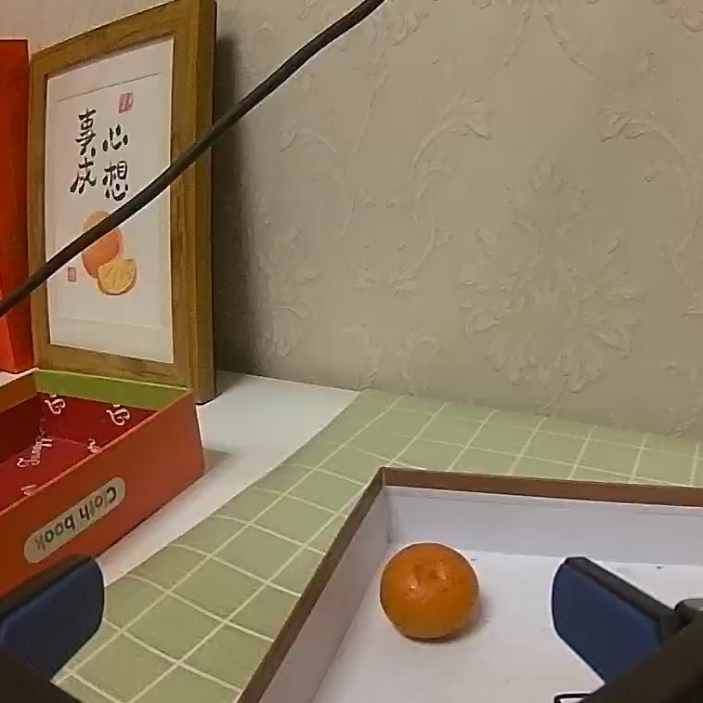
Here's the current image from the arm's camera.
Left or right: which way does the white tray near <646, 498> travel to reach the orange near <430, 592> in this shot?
Left
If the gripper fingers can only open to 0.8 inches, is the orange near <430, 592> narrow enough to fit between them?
No
